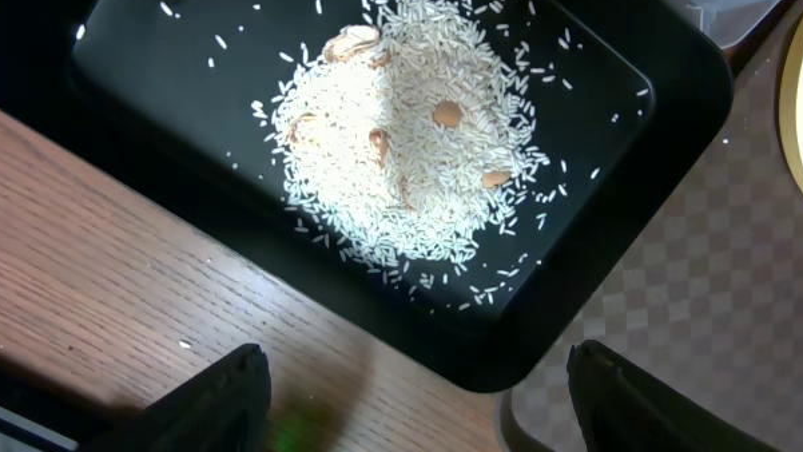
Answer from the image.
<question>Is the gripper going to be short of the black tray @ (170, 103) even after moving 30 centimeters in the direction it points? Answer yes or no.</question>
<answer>No</answer>
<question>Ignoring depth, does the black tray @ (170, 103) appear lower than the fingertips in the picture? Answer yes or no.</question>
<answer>No.</answer>
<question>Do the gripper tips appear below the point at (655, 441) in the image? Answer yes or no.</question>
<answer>No.</answer>
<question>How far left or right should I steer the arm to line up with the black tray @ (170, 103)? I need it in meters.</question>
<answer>The lateral offset of the black tray @ (170, 103) from the gripper fingertips is 0.117 meters to the left.</answer>
